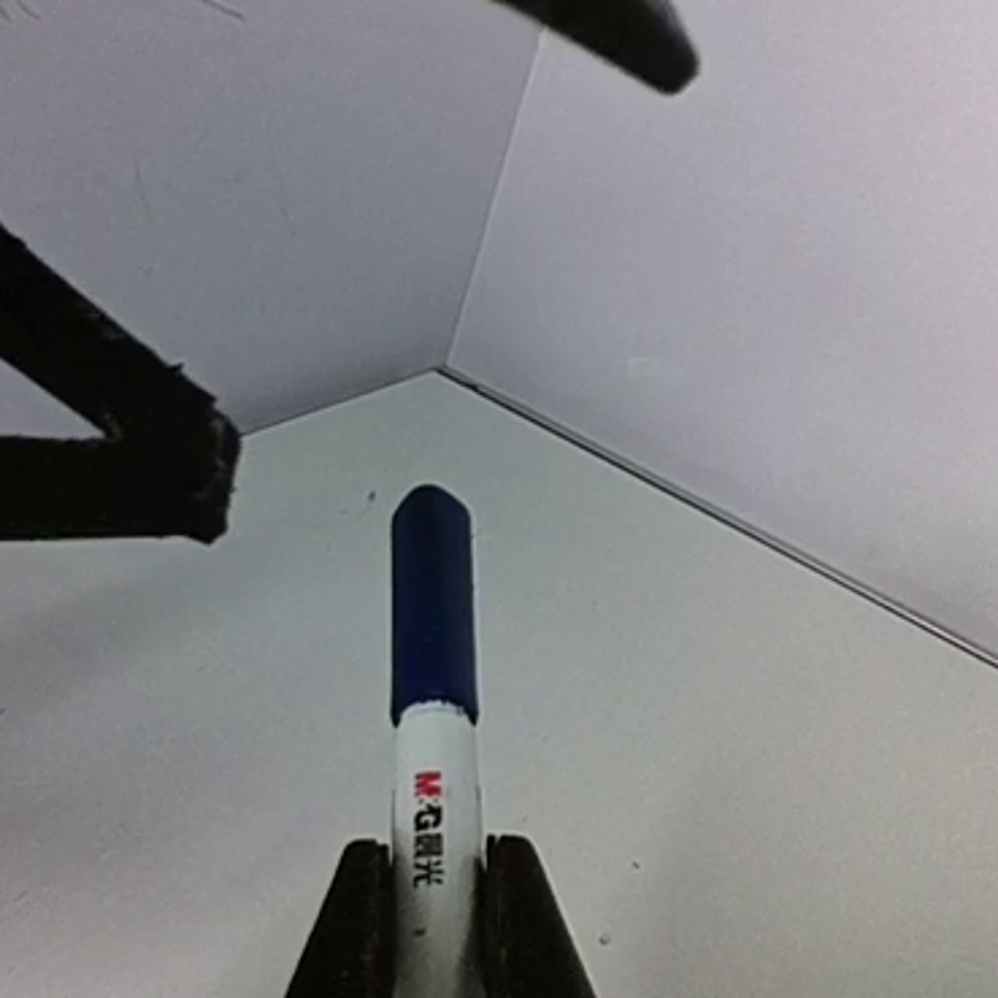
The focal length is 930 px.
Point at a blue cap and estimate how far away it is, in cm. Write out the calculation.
Position in the image: (428, 528)
Opposite edges: (393, 605), (471, 605)
Apparent size = 471 − 393 = 78 px
True size ≈ 1.1 cm
Depth = focal length × true size ÷ apparent size = 930 × 1.1 ÷ 78 = 13.1 cm
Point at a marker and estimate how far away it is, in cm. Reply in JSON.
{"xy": [436, 699], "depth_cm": 10.7}
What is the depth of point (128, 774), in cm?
31.9
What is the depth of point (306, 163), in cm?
55.7
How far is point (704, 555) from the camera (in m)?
0.593
